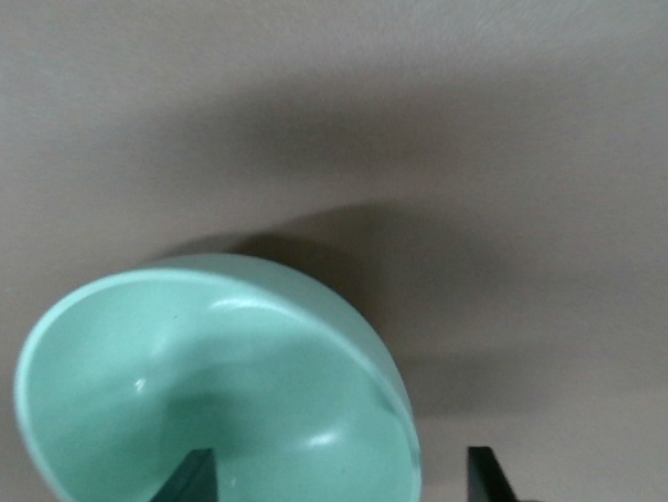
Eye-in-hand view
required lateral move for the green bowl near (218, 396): left
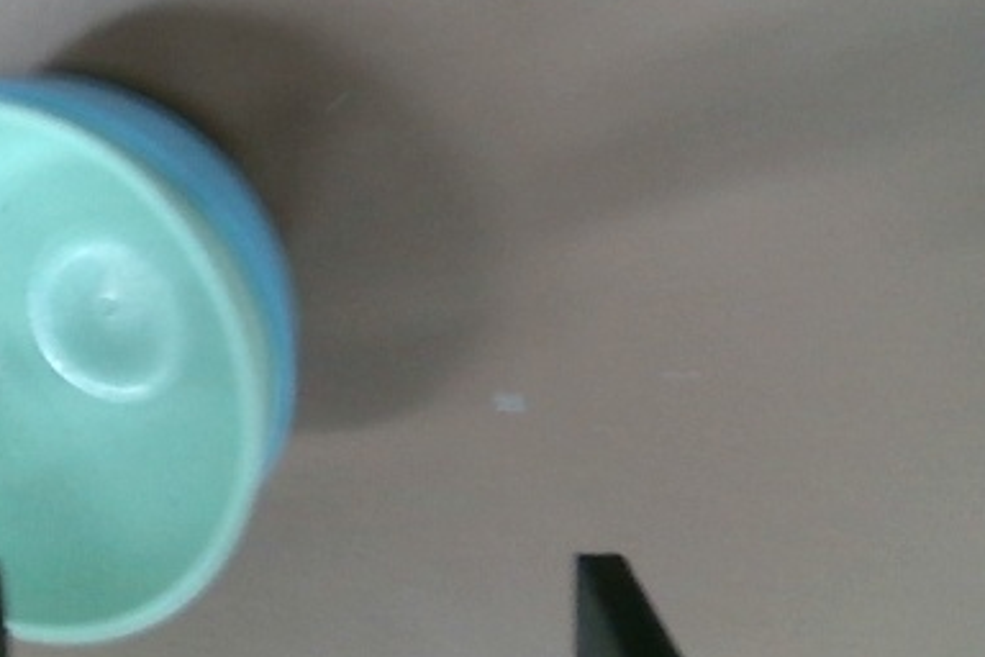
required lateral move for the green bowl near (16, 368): left
